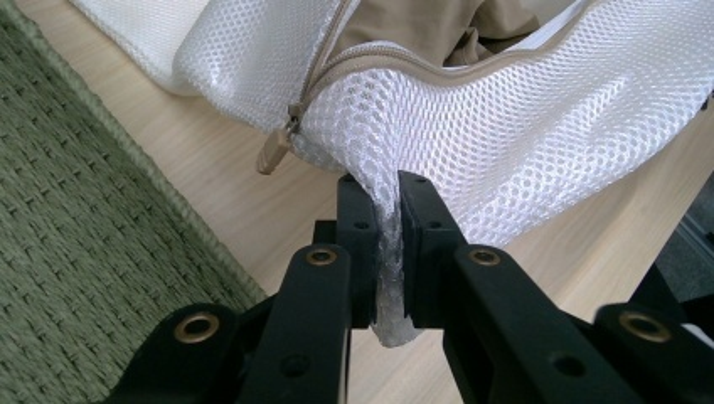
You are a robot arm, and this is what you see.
Q: Would you say point 128,334 sits under 0.1 m away from the camera?
A: No.
Q: Would you say point 143,382 sits under 0.066 m away from the camera?
A: Yes.
Q: Would you say point 169,233 sits under 0.1 m away from the camera?
A: No.
Q: Would you say point 79,303 sits under 0.1 m away from the camera?
A: No.
Q: Would you say point 174,243 sits under 0.17 m away from the camera?
A: No.
